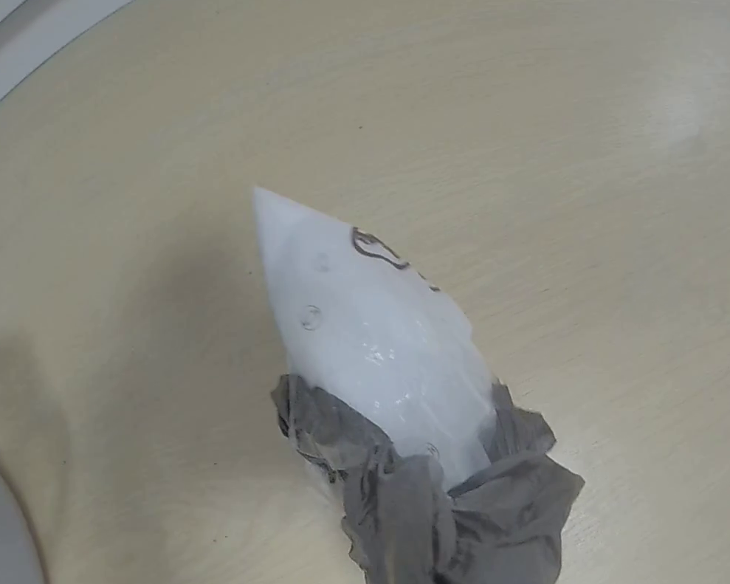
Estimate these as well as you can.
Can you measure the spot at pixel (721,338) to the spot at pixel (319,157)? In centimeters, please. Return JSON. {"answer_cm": 28.1}
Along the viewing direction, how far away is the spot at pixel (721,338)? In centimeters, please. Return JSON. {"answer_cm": 17.8}
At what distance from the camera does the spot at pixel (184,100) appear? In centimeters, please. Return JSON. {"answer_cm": 28.6}
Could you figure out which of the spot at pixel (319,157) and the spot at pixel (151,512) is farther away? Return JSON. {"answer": "spot at pixel (319,157)"}
